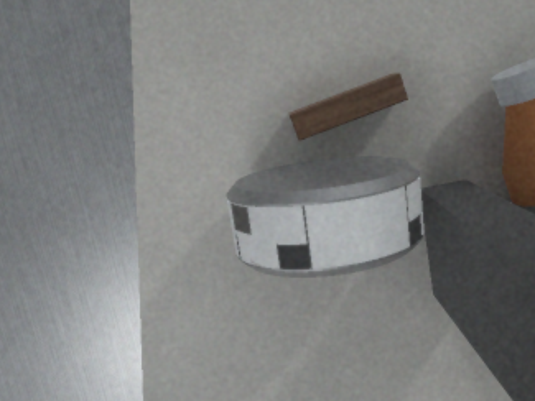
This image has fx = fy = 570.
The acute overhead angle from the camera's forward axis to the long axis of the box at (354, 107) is 66°.
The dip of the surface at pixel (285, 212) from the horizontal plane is 25°.
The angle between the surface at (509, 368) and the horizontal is 90°.
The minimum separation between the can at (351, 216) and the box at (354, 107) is 0.012 metres.
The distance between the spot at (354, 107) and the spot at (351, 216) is 0.074 metres.
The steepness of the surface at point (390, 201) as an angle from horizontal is 33°.
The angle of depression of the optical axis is 78°.
